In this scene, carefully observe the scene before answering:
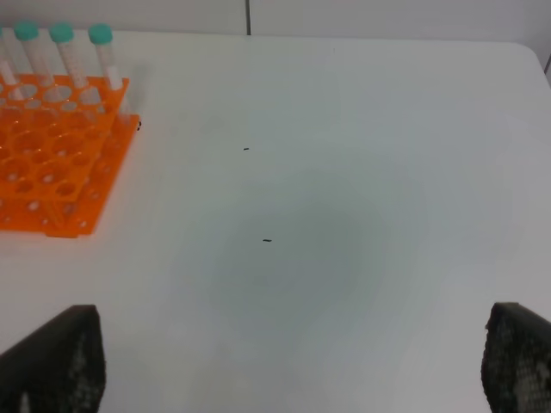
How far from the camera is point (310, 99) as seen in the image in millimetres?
588

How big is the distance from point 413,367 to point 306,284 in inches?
4.11

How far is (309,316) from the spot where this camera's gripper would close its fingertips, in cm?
29.7

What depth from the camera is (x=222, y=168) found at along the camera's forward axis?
523 mm

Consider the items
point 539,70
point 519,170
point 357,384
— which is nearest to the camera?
point 357,384

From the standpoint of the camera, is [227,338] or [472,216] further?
[472,216]

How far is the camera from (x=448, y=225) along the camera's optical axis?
464mm

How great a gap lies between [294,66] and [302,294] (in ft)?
1.045

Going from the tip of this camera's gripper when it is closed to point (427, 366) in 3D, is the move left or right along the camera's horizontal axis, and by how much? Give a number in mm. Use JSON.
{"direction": "right", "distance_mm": 108}

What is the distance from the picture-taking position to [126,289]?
0.434 meters

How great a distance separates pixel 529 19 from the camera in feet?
2.042

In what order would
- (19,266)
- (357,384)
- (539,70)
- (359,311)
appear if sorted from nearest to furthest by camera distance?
(357,384) < (359,311) < (19,266) < (539,70)

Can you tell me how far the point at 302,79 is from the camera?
61.3 centimetres

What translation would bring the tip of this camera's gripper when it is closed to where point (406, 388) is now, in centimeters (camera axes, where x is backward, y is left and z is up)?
(-25.2, -9.0, -9.6)

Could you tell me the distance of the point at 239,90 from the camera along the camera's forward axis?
60.4cm

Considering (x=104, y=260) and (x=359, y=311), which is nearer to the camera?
(x=359, y=311)

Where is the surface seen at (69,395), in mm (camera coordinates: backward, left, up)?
(-101, 39, -36)

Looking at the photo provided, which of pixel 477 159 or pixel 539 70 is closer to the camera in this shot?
pixel 477 159

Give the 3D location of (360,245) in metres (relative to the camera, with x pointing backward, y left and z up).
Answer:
(-0.454, -0.076, -0.031)

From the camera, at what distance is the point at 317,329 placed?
404 mm

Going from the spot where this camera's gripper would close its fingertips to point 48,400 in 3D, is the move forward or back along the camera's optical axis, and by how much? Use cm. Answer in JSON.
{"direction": "back", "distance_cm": 2.7}

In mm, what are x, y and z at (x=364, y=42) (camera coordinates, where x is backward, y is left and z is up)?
(-658, -115, 211)

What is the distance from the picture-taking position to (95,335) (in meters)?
0.115

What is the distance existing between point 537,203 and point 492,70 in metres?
0.204

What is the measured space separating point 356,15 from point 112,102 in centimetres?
32.3

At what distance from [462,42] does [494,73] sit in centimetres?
7.0

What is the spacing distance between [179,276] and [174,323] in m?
0.044
